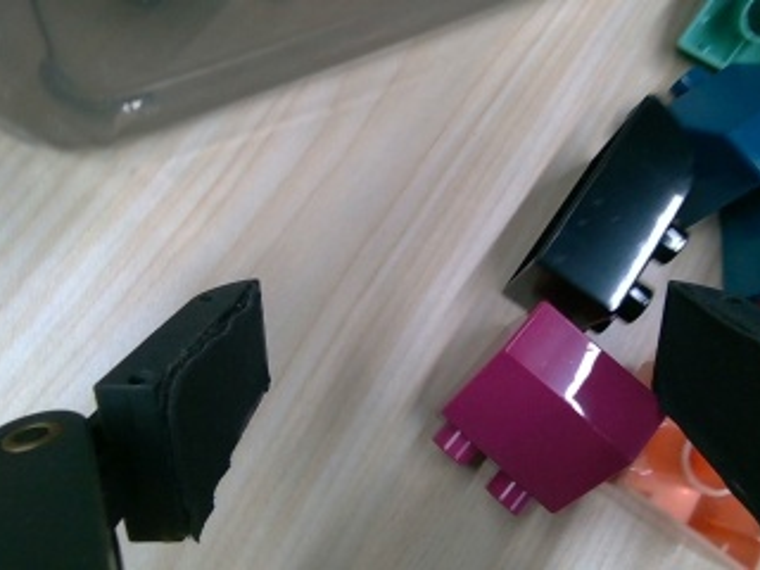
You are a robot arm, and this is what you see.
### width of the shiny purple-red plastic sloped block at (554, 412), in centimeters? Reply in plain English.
The physical width of the shiny purple-red plastic sloped block at (554, 412) comes out to 3cm.

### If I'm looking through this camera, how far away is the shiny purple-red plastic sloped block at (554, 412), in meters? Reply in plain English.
The depth of the shiny purple-red plastic sloped block at (554, 412) is 0.10m.

